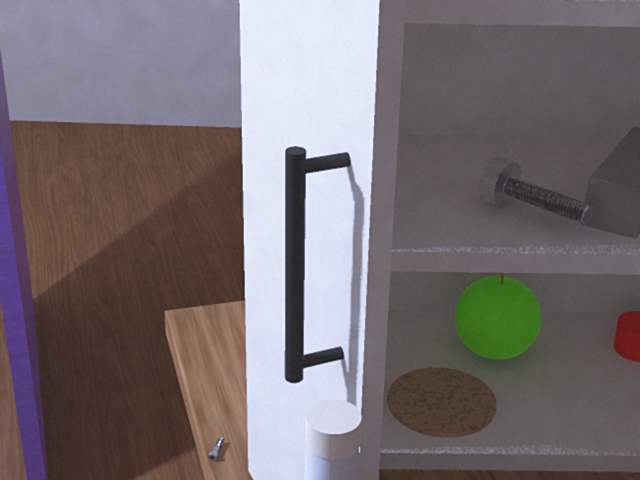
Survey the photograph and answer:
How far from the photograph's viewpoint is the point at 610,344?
1.029m

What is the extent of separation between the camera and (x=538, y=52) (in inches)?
37.34

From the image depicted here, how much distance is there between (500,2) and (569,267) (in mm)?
210

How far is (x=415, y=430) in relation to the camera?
910 millimetres

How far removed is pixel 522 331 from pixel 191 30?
2698 millimetres

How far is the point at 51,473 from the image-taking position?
2.124 m

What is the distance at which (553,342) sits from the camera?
103.1 cm

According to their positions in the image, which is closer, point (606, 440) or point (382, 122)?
point (382, 122)

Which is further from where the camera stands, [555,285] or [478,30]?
[555,285]

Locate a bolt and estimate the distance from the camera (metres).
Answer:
(511, 186), 0.842 metres

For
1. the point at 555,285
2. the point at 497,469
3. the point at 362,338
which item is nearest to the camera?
the point at 362,338

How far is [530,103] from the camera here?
0.971 metres

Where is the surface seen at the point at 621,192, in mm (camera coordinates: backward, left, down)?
(-808, -224, -35)

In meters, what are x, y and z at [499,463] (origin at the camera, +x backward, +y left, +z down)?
(-0.892, -0.147, 0.183)

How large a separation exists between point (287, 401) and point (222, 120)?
2.941 m

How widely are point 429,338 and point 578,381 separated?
0.472 ft

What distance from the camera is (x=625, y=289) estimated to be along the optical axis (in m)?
1.066

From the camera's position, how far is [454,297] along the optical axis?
1070 millimetres
